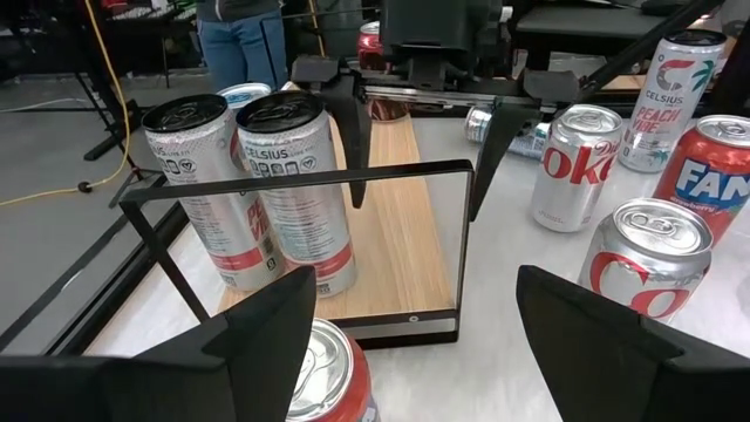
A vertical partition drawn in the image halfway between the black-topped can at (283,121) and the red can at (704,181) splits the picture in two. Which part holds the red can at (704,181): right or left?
Right.
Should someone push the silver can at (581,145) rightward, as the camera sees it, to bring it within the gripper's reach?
No.
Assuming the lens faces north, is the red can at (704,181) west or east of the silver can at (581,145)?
East.
